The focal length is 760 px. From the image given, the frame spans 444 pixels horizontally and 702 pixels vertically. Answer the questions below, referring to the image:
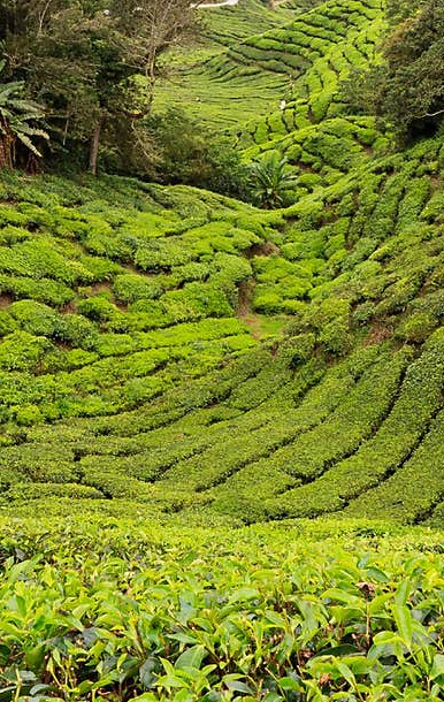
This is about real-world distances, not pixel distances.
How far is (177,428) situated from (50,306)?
553 cm

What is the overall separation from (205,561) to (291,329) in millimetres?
12821

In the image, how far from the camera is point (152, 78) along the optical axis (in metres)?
29.2

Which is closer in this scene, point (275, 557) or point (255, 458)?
point (275, 557)

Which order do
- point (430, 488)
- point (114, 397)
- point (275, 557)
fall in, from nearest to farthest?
point (275, 557) < point (430, 488) < point (114, 397)

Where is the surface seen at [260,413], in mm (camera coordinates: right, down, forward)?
(761, 1211, 14656)

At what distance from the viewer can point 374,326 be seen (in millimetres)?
14894

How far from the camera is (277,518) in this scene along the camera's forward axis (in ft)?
34.7

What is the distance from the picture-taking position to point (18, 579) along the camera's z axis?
138 inches

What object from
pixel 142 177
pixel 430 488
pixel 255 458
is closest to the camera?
pixel 430 488

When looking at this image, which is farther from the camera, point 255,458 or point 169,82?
point 169,82

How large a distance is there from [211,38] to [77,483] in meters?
55.7

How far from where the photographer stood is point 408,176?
76.2ft

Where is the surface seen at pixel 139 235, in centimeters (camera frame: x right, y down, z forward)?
(-240, -342, 2281)

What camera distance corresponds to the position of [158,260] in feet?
70.9

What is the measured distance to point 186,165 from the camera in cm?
2990

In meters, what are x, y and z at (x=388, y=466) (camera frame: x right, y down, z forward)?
(2.54, 1.76, 11.45)

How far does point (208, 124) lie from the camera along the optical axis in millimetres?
42908

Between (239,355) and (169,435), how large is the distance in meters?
3.50

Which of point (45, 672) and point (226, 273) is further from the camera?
point (226, 273)

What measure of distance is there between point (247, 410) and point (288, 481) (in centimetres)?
356

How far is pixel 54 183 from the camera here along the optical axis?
926 inches

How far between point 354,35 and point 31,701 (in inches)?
2253
